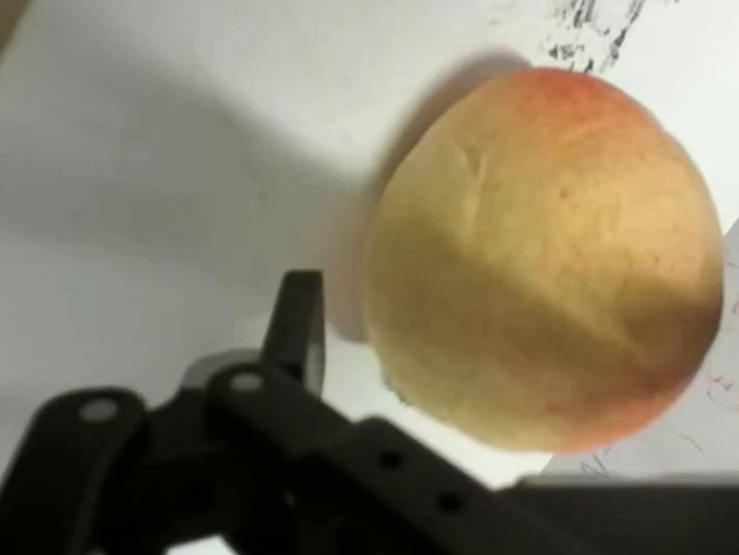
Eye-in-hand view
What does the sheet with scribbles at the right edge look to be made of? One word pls Paper
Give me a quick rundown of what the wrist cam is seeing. A round yellowish fruit with reddish patches, like a peach, sits on a white surface with some black smudges near the top. Black gripper parts fill the lower left and bottom edge, and a shadow falls across part of the fruit. There's also a sheet with faint handwritten marks at the right.
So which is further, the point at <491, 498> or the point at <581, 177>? The point at <581, 177>.
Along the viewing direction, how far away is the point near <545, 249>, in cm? 16.2 cm.
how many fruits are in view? Just one
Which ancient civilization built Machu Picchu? Machu Picchu was built by the Inca in the 15th century.
